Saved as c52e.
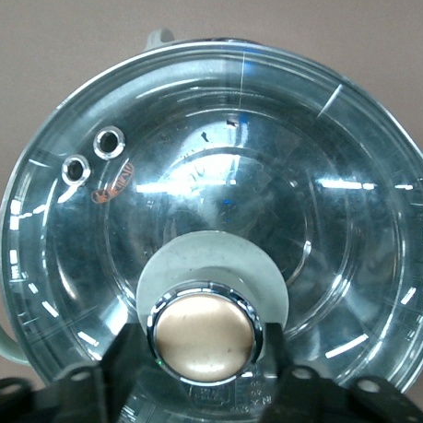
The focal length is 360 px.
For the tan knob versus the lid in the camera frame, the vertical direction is down.
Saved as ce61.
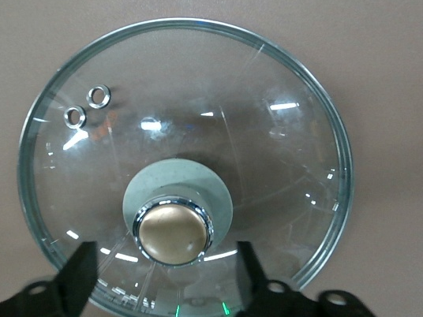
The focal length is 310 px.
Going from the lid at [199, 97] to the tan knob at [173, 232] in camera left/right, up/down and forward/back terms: 1.7 cm left, 8.0 cm down and 4.0 cm back.
